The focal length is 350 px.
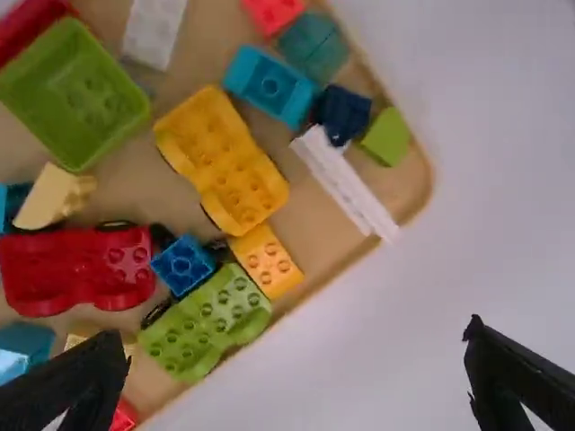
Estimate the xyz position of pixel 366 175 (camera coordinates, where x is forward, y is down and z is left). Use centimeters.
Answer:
(29.1, -3.6, -5.9)

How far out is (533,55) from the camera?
300mm

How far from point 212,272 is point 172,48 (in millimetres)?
169

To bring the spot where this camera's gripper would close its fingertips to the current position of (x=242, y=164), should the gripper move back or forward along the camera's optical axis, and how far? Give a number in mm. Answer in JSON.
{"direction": "forward", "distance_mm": 161}

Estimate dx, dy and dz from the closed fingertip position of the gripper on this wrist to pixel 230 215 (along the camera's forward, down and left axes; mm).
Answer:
(164, -37, 48)

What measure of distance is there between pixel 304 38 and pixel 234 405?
0.312 meters

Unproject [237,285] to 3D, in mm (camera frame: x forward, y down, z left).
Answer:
(269, 51, 44)

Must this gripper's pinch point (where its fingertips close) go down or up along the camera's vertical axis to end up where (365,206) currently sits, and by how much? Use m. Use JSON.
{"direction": "up", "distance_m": 0.043}

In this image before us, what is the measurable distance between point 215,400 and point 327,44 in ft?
1.023

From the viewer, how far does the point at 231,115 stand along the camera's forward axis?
24.9cm

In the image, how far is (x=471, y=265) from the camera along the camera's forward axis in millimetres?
322

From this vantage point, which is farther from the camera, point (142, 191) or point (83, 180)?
point (142, 191)

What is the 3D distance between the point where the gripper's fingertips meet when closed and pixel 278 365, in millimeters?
237

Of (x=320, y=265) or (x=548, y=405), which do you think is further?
(x=320, y=265)

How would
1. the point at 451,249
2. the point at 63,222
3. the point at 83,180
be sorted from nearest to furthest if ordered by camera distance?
the point at 83,180 < the point at 63,222 < the point at 451,249

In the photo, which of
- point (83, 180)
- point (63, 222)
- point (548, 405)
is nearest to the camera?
point (548, 405)

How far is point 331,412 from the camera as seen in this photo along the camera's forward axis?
32.6cm

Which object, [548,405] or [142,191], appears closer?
[548,405]

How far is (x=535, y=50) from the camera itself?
0.300 meters

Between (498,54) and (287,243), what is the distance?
24.1 cm

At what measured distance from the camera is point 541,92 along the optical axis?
306mm

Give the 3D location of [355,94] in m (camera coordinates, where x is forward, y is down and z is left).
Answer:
(0.257, -0.091, -0.044)

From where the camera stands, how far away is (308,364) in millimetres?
315

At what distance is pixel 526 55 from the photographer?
0.299 m

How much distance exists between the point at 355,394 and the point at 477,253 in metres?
0.173

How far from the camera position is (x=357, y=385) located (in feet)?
1.066

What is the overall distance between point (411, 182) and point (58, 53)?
0.267m
